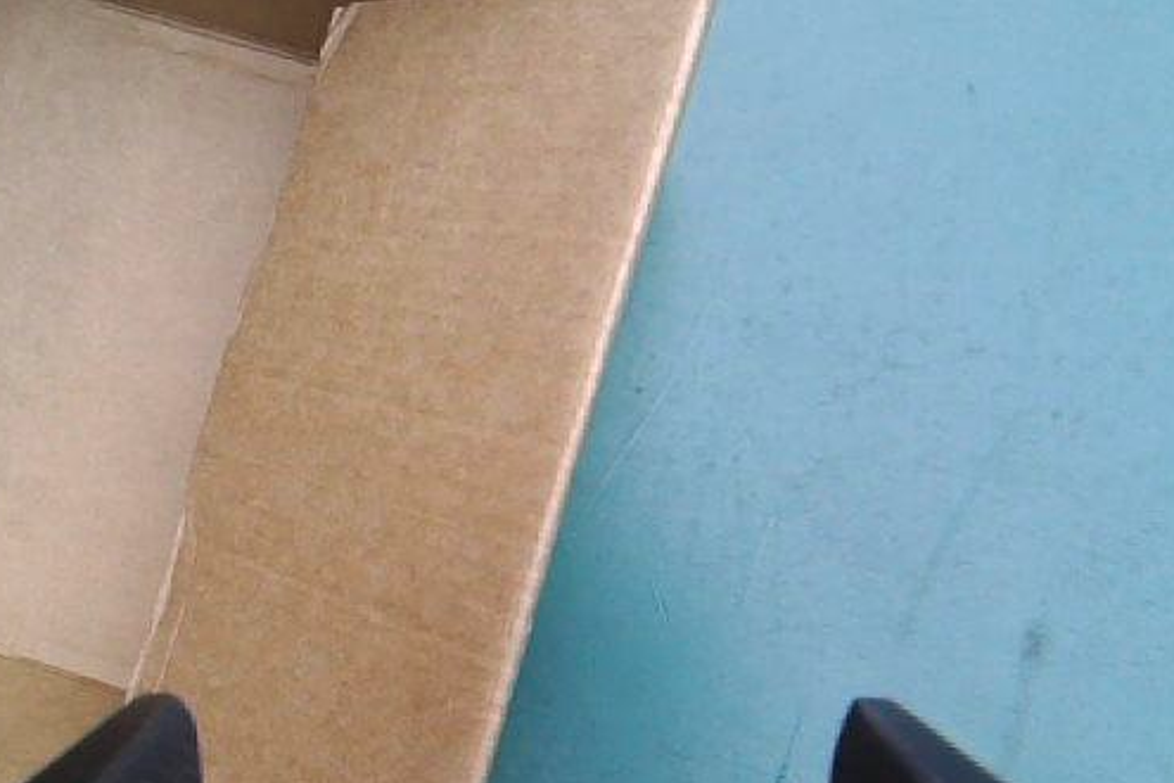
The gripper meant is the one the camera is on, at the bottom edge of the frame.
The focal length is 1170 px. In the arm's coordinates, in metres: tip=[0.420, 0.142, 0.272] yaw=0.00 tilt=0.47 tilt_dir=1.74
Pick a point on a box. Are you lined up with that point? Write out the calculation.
Box: at (186, 288)
Going straight down, the gripper lands at: (556, 665)
Error right in the image ≈ -0.103 m
Error up in the image ≈ 0.099 m
Image right, in the arm's axes = (cos(yaw), sin(yaw)) = (cos(0.00), sin(0.00)) = (1.000, 0.000)
Image up, in the arm's axes = (-sin(yaw), cos(yaw)) = (0.000, 1.000)
Move = error right × image right + error up × image up = -0.103 × (1.000, 0.000) + 0.099 × (0.000, 1.000) = (-0.103, 0.099) m
New position = tip + move = (0.420, 0.142) + (-0.103, 0.099) = (0.317, 0.241) m
Distance to move = √((-0.103)² + 0.099²) = 0.143 m
Lined up (within 0.02 m)? 0.143 ≥ 0.02, so no
